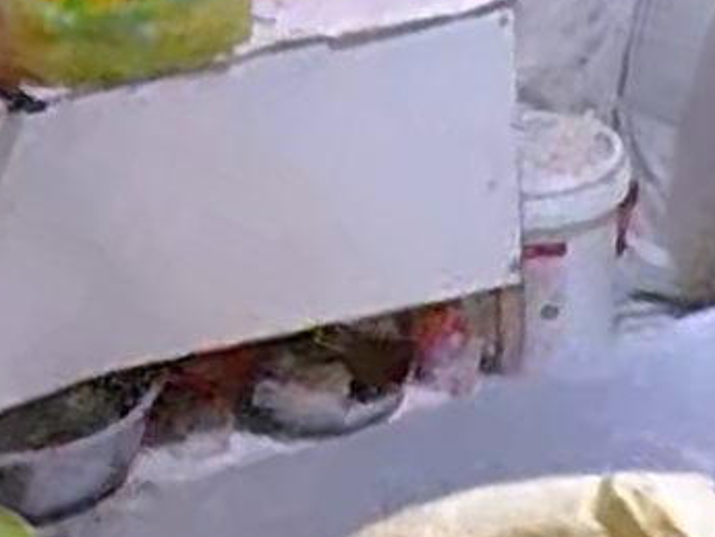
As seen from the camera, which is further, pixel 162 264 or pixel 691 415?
pixel 162 264

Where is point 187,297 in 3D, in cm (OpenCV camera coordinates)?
(-21.4, 3.7, 197.1)

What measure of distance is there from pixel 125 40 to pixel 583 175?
70.6 centimetres

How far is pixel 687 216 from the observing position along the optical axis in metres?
2.451

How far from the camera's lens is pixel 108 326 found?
1.948 m

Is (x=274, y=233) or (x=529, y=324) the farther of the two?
(x=529, y=324)

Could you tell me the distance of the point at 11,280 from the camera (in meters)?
1.874

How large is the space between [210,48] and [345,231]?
29.0cm

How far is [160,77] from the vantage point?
1868 mm

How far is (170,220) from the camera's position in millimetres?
1930

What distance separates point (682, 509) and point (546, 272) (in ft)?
5.124

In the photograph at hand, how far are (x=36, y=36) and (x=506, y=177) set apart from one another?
0.671 metres

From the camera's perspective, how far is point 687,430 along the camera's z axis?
2.846 feet

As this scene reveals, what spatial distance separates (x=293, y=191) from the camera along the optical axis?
6.419ft

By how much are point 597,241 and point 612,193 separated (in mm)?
75

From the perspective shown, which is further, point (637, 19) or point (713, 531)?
point (637, 19)

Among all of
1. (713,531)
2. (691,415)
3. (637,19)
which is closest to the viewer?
(713,531)

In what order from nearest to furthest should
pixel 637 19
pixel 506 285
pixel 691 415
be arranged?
pixel 691 415 < pixel 506 285 < pixel 637 19

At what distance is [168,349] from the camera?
198.0 cm

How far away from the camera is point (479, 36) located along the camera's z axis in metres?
1.999

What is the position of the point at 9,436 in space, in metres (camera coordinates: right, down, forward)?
(-0.430, 0.208, 1.931)

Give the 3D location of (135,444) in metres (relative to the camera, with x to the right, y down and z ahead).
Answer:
(-0.284, 0.226, 1.993)

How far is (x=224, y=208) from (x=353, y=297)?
223 mm
